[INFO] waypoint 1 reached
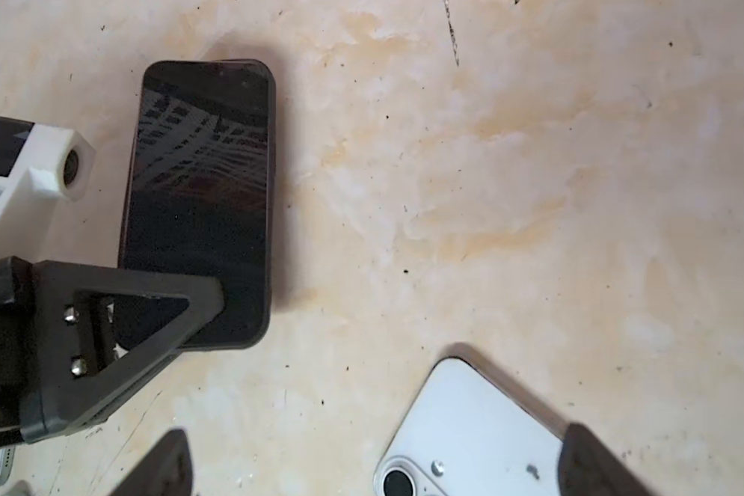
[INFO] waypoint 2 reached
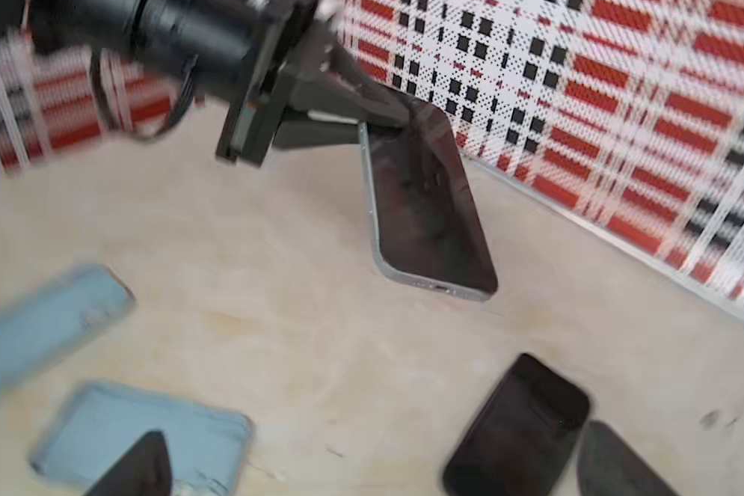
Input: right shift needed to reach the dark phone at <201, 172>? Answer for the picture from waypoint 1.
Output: No
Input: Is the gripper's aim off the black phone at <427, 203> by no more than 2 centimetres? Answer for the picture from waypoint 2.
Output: No
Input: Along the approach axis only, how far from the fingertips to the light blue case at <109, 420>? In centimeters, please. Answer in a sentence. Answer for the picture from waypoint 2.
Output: The along-axis distance from the fingertips to the light blue case at <109, 420> works out to 21.7 centimetres.
